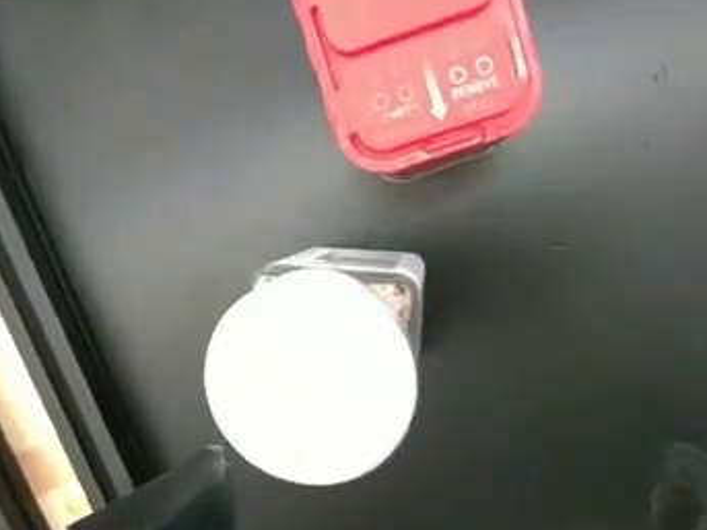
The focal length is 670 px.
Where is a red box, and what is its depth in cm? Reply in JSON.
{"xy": [415, 81], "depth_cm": 16.1}
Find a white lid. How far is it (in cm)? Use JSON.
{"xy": [312, 376], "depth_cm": 14.2}
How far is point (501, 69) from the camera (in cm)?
15.9
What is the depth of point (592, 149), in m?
0.238
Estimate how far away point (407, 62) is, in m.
0.160
